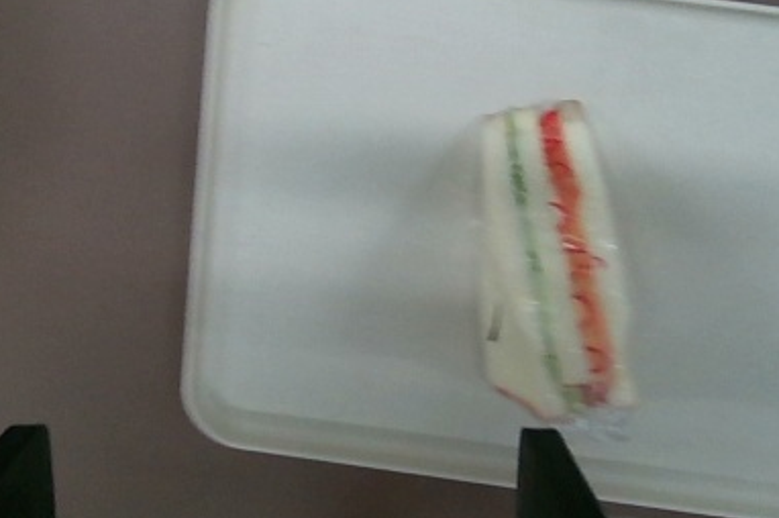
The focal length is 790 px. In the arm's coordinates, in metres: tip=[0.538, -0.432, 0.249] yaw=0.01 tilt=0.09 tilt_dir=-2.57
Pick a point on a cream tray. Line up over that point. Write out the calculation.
Cream tray: at (345, 196)
Spot straight below the gripper: (358, 185)
Gap right in the image ~ -0.007 m
Gap up in the image ~ -0.006 m
Image right, in the arm's axes = (cos(yaw), sin(yaw)) = (cos(0.01), sin(0.01)) = (1.000, 0.010)
Image up, in the arm's axes = (-sin(yaw), cos(yaw)) = (-0.010, 1.000)
Move = gap right * image right + gap up * image up = -0.007 * (1.000, 0.010) + (-0.006) * (-0.010, 1.000) = (-0.007, -0.006) m
Goal = tip + move = (0.538, -0.432) + (-0.007, -0.006) = (0.531, -0.438) m
Distance to move = sqrt((-0.007)**2 + (-0.006)**2) = 0.009 m
Already lined up (within 0.02 m)? 0.009 < 0.02, so yes
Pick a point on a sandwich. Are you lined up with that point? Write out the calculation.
Sandwich: at (559, 266)
Spot straight below the gripper: (358, 185)
Gap right in the image ~ 0.093 m
Gap up in the image ~ -0.027 m
Image right, in the arm's axes = (cos(yaw), sin(yaw)) = (cos(0.01), sin(0.01)) = (1.000, 0.010)
Image up, in the arm's axes = (-sin(yaw), cos(yaw)) = (-0.010, 1.000)
Move = gap right * image right + gap up * image up = 0.093 * (1.000, 0.010) + (-0.027) * (-0.010, 1.000) = (0.093, -0.026) m
Goal = tip + move = (0.538, -0.432) + (0.093, -0.026) = (0.631, -0.458) m
Distance to move = sqrt(0.093**2 + (-0.026)**2) = 0.097 m
Lined up (within 0.02 m)? 0.097 >= 0.02, so no
